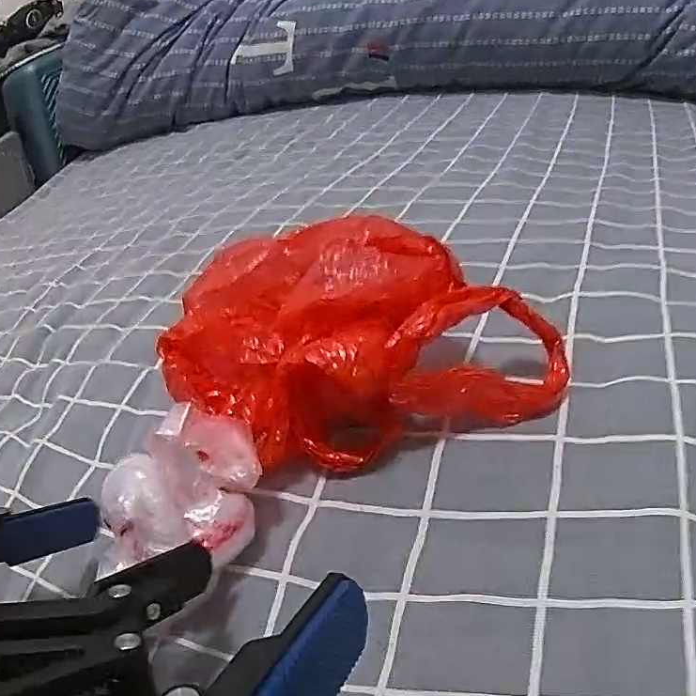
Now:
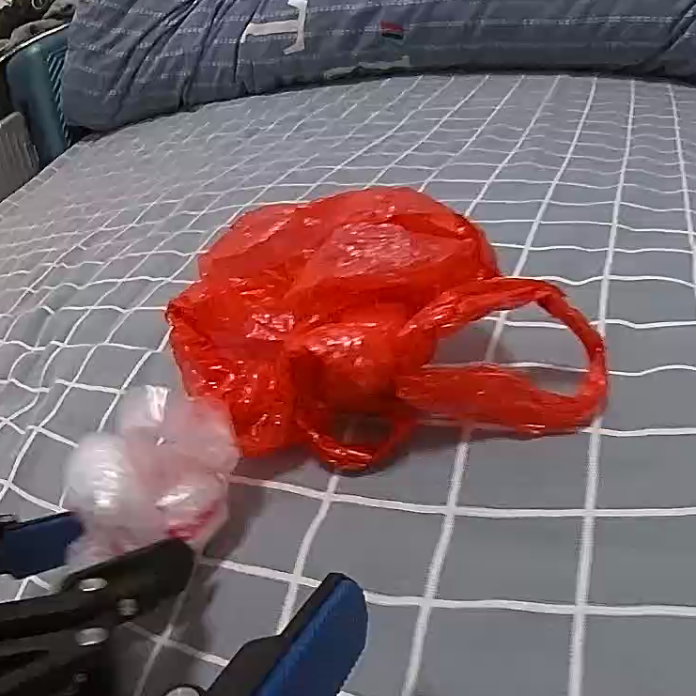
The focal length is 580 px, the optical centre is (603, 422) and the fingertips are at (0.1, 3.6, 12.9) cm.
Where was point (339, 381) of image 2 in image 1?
[337, 390]
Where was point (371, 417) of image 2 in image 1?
[355, 427]
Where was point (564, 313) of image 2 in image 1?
[533, 321]
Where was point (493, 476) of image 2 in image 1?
[465, 480]
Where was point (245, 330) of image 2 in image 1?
[238, 355]
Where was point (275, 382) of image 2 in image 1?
[273, 400]
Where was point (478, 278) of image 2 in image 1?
[450, 289]
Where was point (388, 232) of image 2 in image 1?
[368, 255]
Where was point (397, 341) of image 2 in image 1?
[387, 351]
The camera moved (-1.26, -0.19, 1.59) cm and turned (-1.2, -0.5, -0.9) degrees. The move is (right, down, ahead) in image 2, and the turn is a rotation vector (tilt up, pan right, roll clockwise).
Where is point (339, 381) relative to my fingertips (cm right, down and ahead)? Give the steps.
Match in image 1: (337, 390)
Lens distortion: too large to triangulate
Estimated depth ≈ 18.2 cm
Right of the camera ≈ -9.0 cm
Down from the camera ≈ -1.4 cm
Offset = (right, down, depth) - fingertips = (-9.0, -1.4, 18.2) - (0.1, 3.6, 12.9) = (-9.1, -5.0, 5.3) cm
Between the fingers? no
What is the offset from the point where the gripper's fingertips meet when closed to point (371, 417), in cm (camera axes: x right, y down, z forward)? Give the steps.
Match in image 1: (355, 427)
Lens distortion: too large to triangulate
Estimated depth ≈ 20.2 cm
Right of the camera ≈ -8.6 cm
Down from the camera ≈ -0.2 cm
Offset = (right, down, depth) - fingertips = (-8.6, -0.2, 20.2) - (0.1, 3.6, 12.9) = (-8.7, -3.8, 7.3) cm
Between the fingers? no
